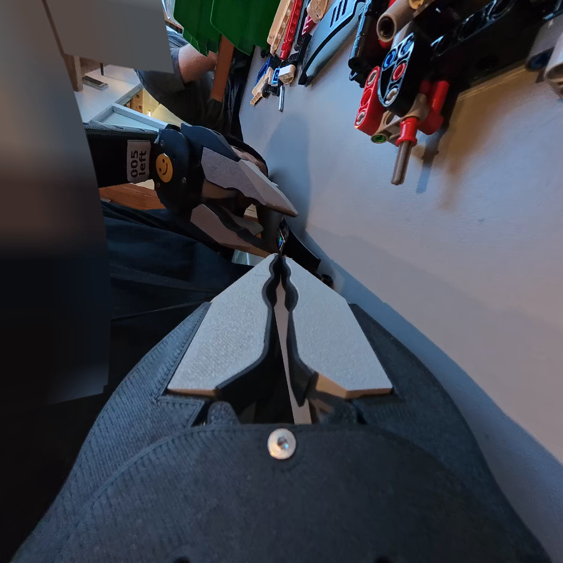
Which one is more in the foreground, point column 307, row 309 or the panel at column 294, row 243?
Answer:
The nearer one is point column 307, row 309.
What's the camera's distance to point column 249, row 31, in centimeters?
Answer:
Approximately 41.4 cm.
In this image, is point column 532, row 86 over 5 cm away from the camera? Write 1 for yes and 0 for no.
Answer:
1
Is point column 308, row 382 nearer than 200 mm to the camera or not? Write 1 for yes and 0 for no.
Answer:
1
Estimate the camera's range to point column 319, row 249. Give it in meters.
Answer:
0.166 m or so.
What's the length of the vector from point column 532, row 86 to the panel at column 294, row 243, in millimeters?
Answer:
I get 125 mm.
